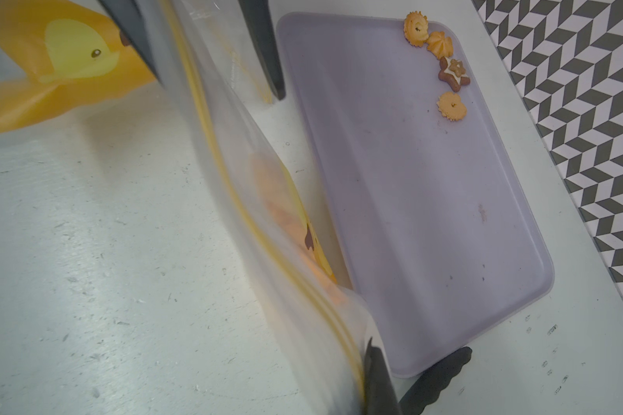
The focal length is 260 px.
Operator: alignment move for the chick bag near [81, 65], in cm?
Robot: 17.6 centimeters to the left, then 9.2 centimeters up
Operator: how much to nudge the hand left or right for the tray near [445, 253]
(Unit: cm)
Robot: 12.4 centimeters to the right
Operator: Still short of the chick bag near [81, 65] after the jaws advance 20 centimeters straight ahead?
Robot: no
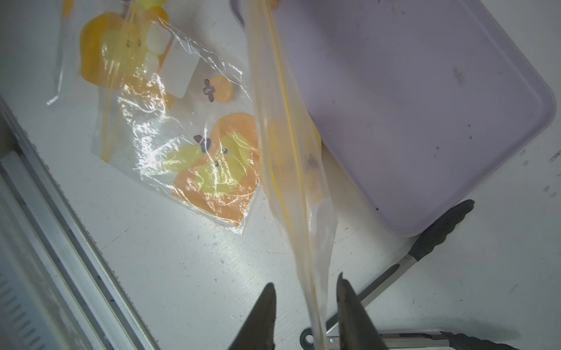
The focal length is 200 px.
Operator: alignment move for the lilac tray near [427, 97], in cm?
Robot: 18.9 centimeters to the right, then 6.1 centimeters up
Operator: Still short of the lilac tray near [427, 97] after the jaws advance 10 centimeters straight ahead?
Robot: yes
